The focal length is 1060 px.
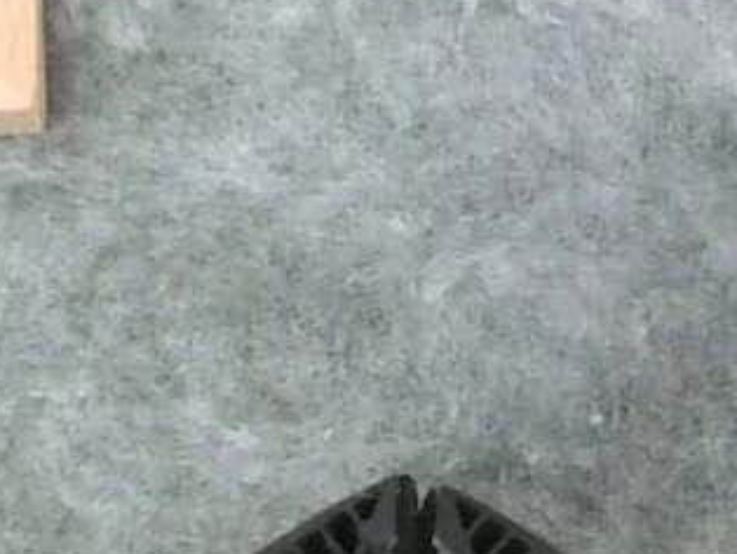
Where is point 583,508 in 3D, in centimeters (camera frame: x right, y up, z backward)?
(3.2, -3.5, -15.4)

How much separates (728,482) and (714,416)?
11 millimetres

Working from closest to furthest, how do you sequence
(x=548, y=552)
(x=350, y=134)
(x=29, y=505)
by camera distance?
(x=548, y=552), (x=29, y=505), (x=350, y=134)

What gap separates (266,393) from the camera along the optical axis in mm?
152

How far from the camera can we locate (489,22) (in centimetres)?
17.7

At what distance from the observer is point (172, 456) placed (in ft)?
0.481

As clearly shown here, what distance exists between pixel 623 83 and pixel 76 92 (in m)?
0.087

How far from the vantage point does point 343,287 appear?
158mm

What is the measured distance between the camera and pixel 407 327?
15.8 cm

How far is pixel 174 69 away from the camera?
6.48 inches

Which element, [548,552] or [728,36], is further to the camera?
[728,36]

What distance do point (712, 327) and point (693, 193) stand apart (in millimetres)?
23

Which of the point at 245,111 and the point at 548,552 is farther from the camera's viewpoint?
the point at 245,111

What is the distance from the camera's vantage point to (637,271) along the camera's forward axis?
0.168 m

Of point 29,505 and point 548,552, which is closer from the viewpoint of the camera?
point 548,552

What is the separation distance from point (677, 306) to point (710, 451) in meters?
0.024

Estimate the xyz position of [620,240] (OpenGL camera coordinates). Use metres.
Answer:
(0.041, 0.006, -0.169)

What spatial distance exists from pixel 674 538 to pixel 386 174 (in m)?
0.071

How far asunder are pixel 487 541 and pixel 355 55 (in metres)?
0.083

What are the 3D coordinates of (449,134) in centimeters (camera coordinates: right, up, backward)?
(1.3, 2.3, -16.9)

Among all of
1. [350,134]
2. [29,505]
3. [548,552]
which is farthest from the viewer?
[350,134]

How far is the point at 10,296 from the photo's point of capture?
0.150 m

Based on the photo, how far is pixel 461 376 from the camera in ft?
0.515
